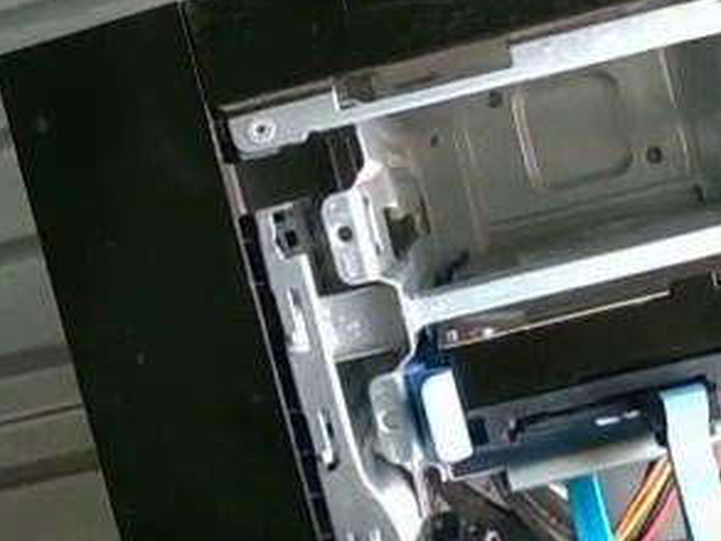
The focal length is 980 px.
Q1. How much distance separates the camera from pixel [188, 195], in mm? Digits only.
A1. 170

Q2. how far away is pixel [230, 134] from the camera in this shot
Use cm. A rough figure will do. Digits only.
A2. 17

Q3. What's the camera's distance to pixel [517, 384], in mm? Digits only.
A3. 188

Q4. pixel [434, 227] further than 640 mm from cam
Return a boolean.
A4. False

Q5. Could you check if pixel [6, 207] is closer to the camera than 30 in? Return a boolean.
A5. True

